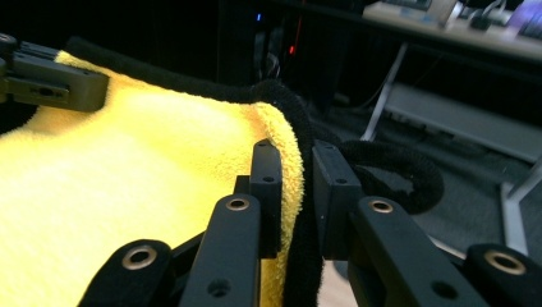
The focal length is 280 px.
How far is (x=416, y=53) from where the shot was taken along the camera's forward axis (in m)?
1.478

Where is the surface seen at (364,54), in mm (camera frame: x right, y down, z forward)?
(587, -617, 1706)

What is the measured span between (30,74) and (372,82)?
5.999 feet

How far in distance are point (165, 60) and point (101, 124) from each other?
1.358m

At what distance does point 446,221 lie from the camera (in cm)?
120.6

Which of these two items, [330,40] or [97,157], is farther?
[330,40]

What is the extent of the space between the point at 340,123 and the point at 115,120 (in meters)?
1.703

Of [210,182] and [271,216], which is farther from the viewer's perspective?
[210,182]

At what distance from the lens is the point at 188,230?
0.113m

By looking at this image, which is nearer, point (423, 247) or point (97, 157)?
point (423, 247)

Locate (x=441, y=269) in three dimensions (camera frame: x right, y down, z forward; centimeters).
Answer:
(3.2, 2.1, 5.1)

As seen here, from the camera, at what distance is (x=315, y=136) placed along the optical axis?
0.116 metres

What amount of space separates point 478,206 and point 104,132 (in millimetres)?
1589

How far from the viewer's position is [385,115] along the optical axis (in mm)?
1834

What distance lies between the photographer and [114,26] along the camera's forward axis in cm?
112.6

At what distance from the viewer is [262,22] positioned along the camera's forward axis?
1.568 metres

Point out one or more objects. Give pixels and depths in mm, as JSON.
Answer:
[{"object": "yellow towel", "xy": [128, 192], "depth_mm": 127}]

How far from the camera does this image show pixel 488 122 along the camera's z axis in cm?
124.4
